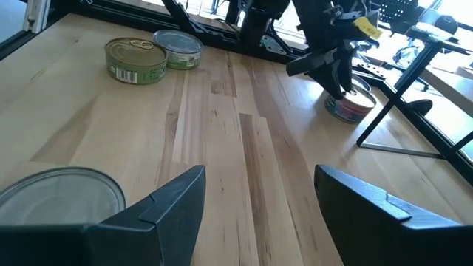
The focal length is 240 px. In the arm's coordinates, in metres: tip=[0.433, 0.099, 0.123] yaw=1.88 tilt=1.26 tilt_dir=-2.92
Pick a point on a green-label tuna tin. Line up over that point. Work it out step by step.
Green-label tuna tin: pixel (137, 58)
Going straight down, the gripper lands: below the picture
Error right in the picture ≈ -0.142 m
Error up in the picture ≈ 0.259 m
Picture right, in the arm's axes = (cos(yaw), sin(yaw)) = (cos(1.88), sin(1.88)) = (-0.304, 0.953)
Picture up, in the arm's axes = (-sin(yaw), cos(yaw)) = (-0.953, -0.304)
Move = error right · picture right + error up · picture up = -0.142 · (-0.304, 0.953) + 0.259 · (-0.953, -0.304) = (-0.204, -0.214) m
Target = tip + move = (0.433, 0.099) + (-0.204, -0.214) = (0.229, -0.115) m
Distance to move = √((-0.204)² + (-0.214)²) = 0.296 m
Lined up to begin with (within 0.02 m)? 0.296 ≥ 0.02, so no
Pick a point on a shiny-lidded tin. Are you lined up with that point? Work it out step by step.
Shiny-lidded tin: pixel (350, 109)
Going straight down, the gripper lands: below the picture
Error right in the picture ≈ 0.216 m
Error up in the picture ≈ 0.284 m
Picture right, in the arm's axes = (cos(yaw), sin(yaw)) = (cos(1.88), sin(1.88)) = (-0.304, 0.953)
Picture up, in the arm's axes = (-sin(yaw), cos(yaw)) = (-0.953, -0.304)
Move = error right · picture right + error up · picture up = 0.216 · (-0.304, 0.953) + 0.284 · (-0.953, -0.304) = (-0.336, 0.120) m
Target = tip + move = (0.433, 0.099) + (-0.336, 0.120) = (0.097, 0.219) m
Distance to move = √((-0.336)² + 0.120²) = 0.357 m
Lined up (within 0.02 m)? 0.357 ≥ 0.02, so no
